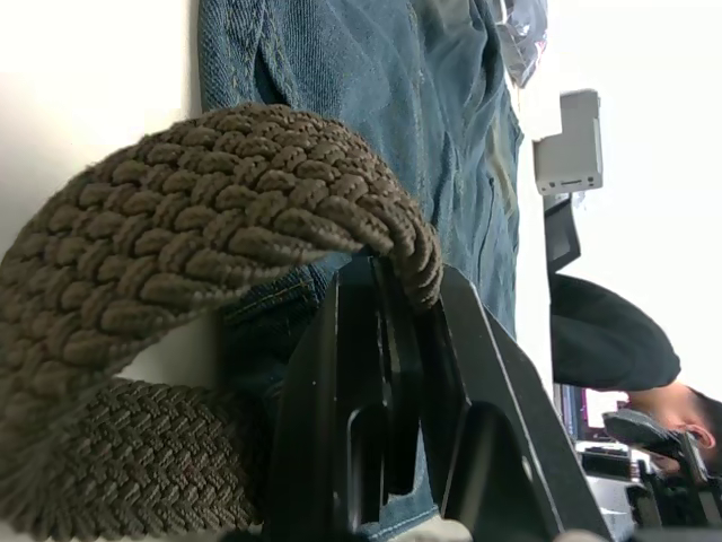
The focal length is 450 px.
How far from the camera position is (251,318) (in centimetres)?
9.9

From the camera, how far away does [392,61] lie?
0.191m

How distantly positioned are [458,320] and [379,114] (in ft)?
0.451

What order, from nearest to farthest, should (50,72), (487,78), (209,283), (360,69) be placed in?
(209,283), (50,72), (360,69), (487,78)

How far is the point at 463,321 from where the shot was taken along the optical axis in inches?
2.58

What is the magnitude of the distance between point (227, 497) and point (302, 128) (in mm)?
56

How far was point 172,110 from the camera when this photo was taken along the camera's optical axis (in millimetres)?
99

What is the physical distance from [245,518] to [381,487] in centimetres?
2.1

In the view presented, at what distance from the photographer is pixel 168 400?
0.255 feet

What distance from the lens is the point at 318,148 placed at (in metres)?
0.061

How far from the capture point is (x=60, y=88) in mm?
79

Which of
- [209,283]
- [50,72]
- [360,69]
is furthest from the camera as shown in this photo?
[360,69]

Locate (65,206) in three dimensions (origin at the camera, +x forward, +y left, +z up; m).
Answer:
(0.057, 0.038, 0.008)

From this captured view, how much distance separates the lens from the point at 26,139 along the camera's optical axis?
0.074 m

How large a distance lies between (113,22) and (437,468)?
0.102 metres

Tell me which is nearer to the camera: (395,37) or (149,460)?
(149,460)

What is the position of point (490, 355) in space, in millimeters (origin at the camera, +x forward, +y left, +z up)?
(62, -18, -12)

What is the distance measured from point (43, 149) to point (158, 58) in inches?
1.35

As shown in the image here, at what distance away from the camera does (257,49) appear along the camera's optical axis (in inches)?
4.65

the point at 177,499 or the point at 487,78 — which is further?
the point at 487,78

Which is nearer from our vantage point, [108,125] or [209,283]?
[209,283]

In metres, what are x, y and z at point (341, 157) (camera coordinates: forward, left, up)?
(0.062, 0.003, 0.016)
